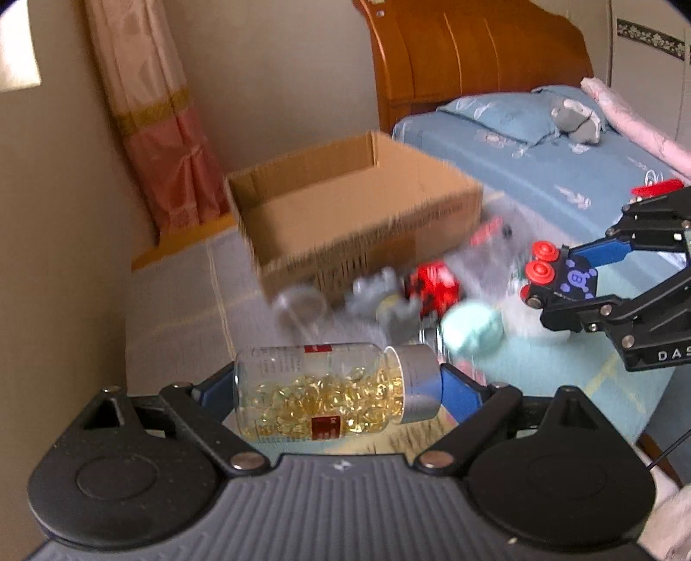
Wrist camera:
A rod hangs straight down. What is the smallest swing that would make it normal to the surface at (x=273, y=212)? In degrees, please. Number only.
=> 2
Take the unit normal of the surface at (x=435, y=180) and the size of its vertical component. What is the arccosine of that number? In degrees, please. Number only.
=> 90
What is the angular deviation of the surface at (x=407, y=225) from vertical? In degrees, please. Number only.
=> 1
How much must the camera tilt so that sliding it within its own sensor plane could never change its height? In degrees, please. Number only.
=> 47
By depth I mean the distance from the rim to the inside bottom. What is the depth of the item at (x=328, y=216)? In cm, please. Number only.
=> 6.3
